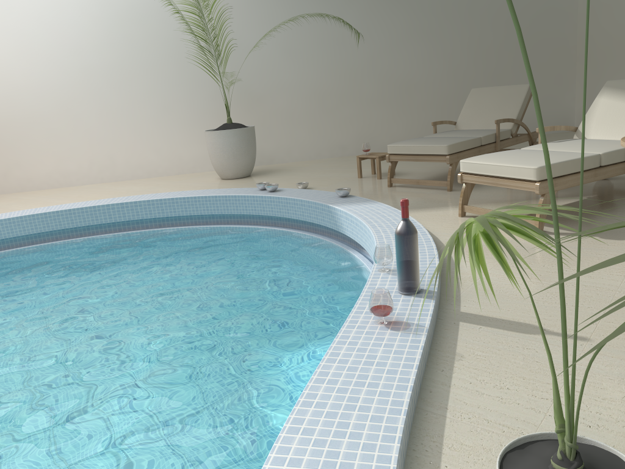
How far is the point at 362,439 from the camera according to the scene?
4.90ft

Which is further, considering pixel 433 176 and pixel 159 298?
pixel 433 176

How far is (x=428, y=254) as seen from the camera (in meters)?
3.00

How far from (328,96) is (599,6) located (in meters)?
4.04

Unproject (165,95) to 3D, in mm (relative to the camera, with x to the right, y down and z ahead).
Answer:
(-2102, -1988, 7751)

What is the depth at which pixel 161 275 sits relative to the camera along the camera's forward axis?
4.23m

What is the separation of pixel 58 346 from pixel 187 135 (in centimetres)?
527

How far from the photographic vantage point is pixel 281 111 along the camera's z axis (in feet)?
26.3

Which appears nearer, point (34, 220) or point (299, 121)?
point (34, 220)

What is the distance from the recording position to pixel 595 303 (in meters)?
2.38

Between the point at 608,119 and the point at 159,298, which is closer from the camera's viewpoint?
the point at 159,298

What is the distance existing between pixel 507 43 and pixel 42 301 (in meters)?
7.31

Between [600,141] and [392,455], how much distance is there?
3.57 metres

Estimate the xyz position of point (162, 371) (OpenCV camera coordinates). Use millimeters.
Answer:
(-747, 683, 2697)

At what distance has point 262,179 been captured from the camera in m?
6.84

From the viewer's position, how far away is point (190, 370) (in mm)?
2683

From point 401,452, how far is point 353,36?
7299mm

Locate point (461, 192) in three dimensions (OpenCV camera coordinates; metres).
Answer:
(1.11, -0.31, 4.03)

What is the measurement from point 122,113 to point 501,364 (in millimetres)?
7055

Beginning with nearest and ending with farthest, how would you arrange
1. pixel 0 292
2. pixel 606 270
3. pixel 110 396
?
pixel 110 396, pixel 606 270, pixel 0 292

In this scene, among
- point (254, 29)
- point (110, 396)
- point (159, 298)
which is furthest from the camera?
point (254, 29)

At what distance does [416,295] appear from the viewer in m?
2.45

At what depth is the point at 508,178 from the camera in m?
3.63
